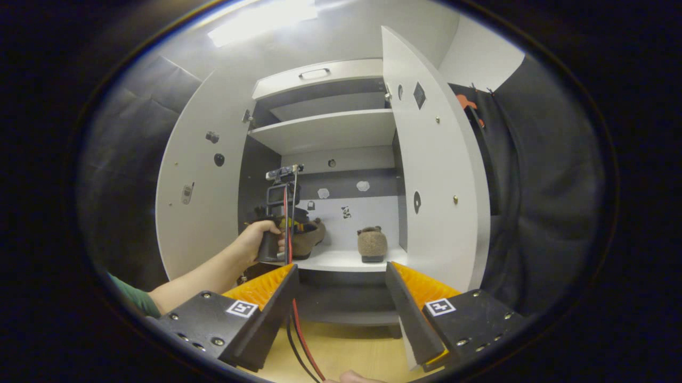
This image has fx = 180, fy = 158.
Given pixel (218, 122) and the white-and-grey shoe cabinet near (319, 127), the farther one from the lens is the white-and-grey shoe cabinet near (319, 127).
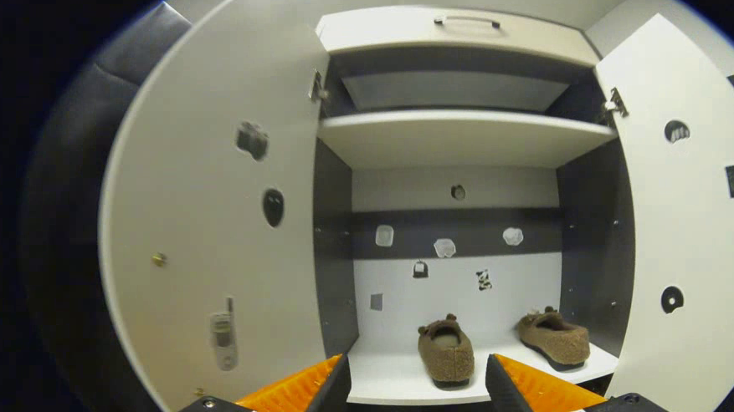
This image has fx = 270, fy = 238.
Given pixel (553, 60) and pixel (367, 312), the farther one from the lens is pixel (367, 312).
